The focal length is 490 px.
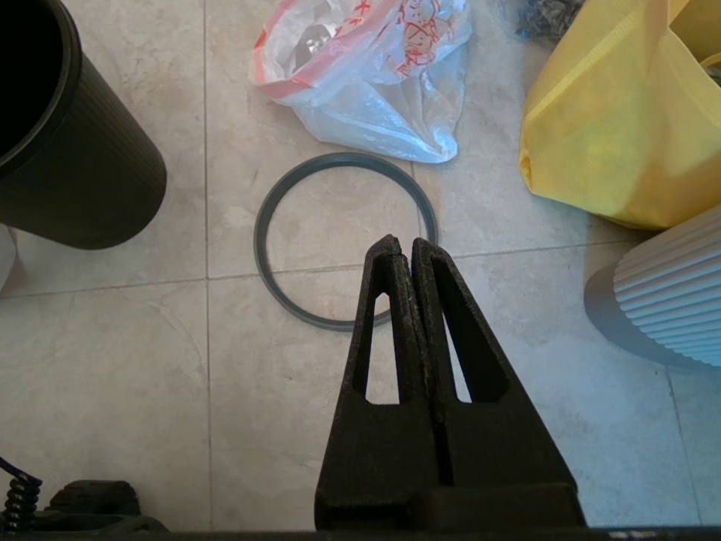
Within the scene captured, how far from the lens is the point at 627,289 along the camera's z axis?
1.746ft

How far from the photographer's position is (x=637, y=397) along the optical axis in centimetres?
62.3

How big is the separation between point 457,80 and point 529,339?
38.8 centimetres

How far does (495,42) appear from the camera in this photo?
735mm

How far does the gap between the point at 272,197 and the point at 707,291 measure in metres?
0.533

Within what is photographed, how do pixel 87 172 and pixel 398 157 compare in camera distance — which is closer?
pixel 87 172

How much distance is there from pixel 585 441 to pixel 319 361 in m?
0.363

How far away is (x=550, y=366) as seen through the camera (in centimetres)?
63.6

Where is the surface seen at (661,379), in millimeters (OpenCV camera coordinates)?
(402, 145, 628)

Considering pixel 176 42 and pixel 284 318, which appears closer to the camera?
pixel 284 318

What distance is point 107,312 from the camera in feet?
2.217

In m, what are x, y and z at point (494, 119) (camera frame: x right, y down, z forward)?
(0.199, -0.224, 0.711)

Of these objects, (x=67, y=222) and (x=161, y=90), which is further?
(x=161, y=90)

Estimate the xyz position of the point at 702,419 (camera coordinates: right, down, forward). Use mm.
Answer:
(450, 196, 613)

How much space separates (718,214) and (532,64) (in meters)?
0.417

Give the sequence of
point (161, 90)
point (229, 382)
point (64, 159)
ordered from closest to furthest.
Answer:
1. point (64, 159)
2. point (229, 382)
3. point (161, 90)

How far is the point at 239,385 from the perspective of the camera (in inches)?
25.50

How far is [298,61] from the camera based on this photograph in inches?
26.75

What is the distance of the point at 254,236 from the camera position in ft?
2.263

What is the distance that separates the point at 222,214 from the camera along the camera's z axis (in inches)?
27.53

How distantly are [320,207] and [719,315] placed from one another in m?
0.489

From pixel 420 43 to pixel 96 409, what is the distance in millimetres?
648

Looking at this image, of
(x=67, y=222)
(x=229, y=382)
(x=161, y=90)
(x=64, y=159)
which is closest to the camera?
(x=64, y=159)
